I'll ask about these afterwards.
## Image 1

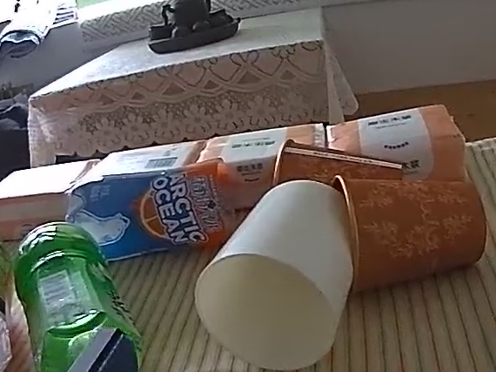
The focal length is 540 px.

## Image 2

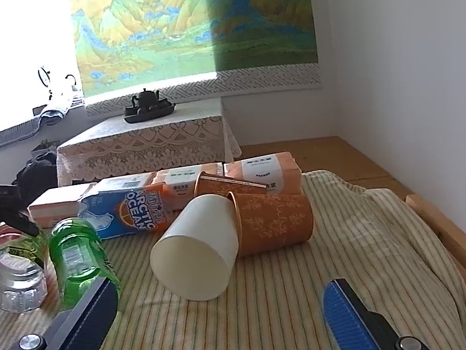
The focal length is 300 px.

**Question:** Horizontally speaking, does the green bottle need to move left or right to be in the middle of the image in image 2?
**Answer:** Right.

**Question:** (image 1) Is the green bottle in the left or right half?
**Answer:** Left.

